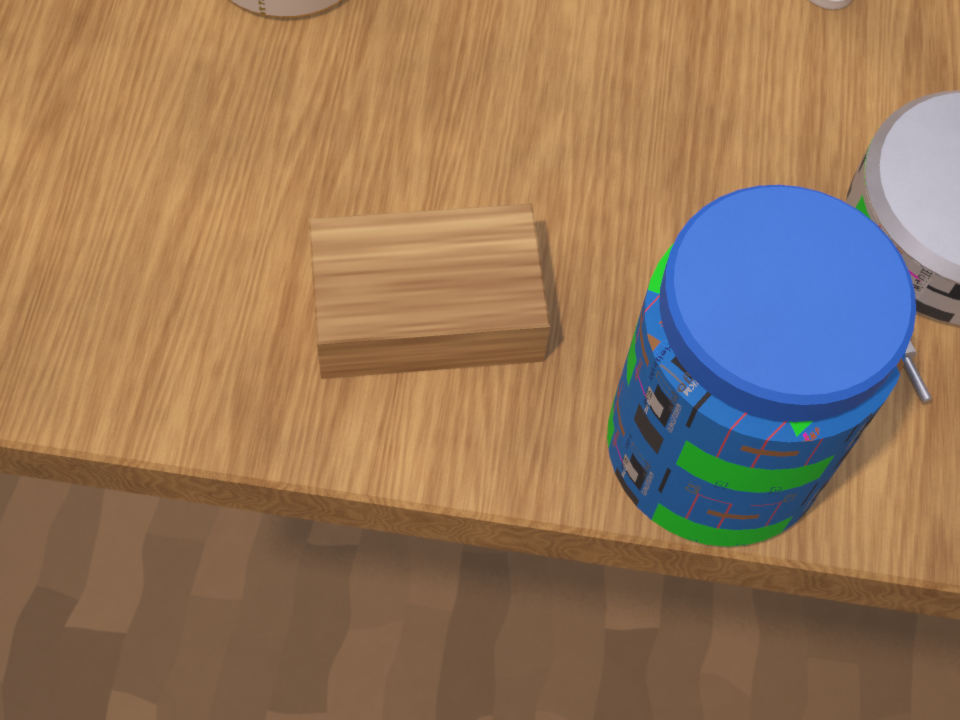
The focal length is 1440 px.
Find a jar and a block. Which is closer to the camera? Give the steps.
Jar: at (757, 362), depth ≈ 38.7 cm
Block: at (428, 290), depth ≈ 49.0 cm
Compare the depths: 38.7 < 49.0
Answer: jar
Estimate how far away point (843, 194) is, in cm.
54.9
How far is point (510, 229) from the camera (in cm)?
50.3
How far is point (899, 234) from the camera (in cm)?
50.3
